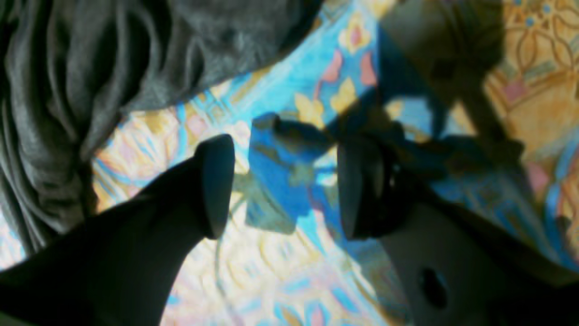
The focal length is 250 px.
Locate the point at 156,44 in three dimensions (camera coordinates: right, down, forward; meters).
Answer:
(-0.067, -0.059, 0.119)

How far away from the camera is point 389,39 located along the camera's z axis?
98mm

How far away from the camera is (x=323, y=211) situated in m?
0.131

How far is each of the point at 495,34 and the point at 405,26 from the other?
0.109 ft

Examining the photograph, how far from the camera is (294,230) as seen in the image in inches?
5.48

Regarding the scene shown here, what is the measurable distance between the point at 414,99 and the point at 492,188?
0.181 ft

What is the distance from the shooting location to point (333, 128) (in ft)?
0.374

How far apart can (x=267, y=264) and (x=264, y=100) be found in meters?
0.099

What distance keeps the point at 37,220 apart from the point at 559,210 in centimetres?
30.5

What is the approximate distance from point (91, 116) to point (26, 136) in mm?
41

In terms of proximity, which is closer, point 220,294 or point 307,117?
point 307,117

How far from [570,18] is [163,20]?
6.46 inches

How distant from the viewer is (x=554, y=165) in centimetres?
10.2

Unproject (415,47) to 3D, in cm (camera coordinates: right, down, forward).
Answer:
(4.8, -4.7, 9.7)

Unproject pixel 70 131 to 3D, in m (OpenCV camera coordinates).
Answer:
(-0.130, -0.020, 0.140)

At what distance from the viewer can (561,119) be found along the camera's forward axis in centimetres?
9.6

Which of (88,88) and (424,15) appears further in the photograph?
(88,88)

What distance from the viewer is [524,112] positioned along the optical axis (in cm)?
9.8

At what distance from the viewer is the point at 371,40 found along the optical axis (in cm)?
9.9

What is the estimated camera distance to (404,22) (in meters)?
0.095

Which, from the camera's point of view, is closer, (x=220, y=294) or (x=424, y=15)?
(x=424, y=15)
